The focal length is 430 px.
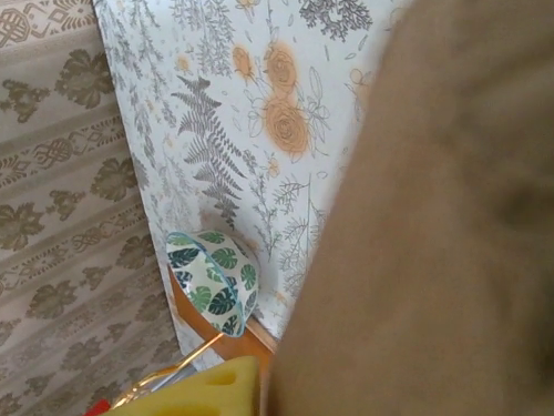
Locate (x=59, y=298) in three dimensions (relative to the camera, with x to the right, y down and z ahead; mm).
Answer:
(-309, 129, 605)

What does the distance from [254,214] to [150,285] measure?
0.400 m

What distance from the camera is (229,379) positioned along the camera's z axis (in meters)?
0.080

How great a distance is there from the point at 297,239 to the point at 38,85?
321 mm

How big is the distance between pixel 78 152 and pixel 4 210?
0.104m

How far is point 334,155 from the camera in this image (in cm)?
29.3

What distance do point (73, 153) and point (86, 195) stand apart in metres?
0.064

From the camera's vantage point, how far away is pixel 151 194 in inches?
22.41

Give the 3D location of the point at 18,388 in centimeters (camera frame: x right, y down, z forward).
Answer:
(-38.3, 26.7, 62.6)

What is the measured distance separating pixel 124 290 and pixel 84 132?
285 millimetres

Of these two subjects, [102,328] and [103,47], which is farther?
[102,328]

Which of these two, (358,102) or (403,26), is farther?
(358,102)

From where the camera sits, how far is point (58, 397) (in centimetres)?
69.7

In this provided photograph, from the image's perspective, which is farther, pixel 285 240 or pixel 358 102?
pixel 285 240

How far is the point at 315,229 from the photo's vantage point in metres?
0.346

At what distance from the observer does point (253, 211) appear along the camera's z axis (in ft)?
1.322

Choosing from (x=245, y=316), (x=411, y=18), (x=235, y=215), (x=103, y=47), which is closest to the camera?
(x=411, y=18)

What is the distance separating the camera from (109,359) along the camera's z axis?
0.744 m

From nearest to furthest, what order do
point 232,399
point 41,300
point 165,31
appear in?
1. point 232,399
2. point 165,31
3. point 41,300

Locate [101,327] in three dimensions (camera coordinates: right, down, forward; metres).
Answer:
(-0.285, 0.194, 0.693)

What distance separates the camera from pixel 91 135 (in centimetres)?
52.3

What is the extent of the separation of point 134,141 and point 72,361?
391 millimetres

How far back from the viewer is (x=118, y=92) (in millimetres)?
495
